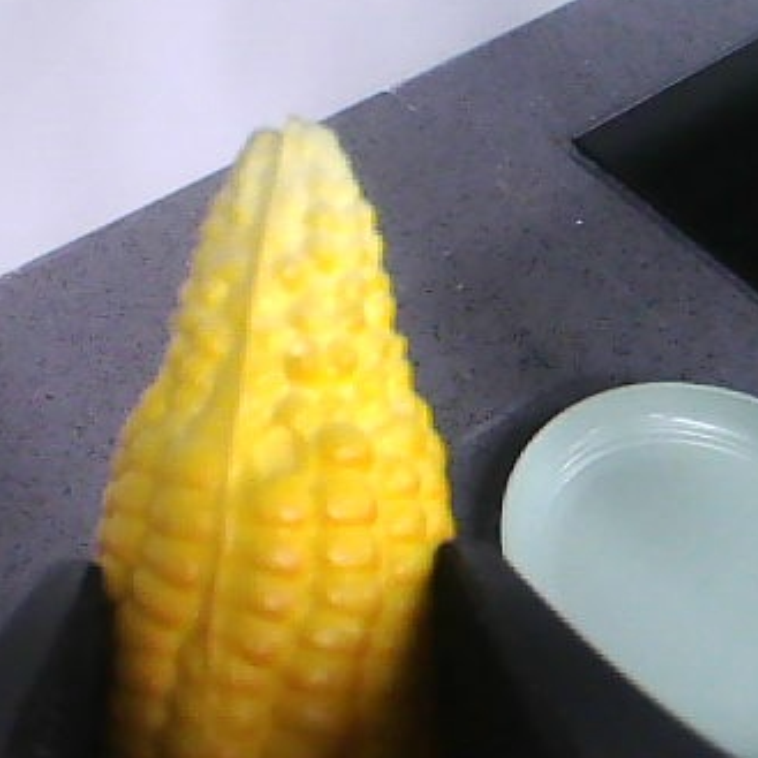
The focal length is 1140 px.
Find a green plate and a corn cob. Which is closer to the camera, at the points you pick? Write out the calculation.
Green plate: at (722, 549), depth ≈ 53.1 cm
Corn cob: at (277, 517), depth ≈ 10.2 cm
Depths: 10.2 < 53.1
Closer to the camera: corn cob
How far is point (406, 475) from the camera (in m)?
0.11
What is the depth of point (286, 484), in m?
0.10
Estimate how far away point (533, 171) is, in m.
0.68
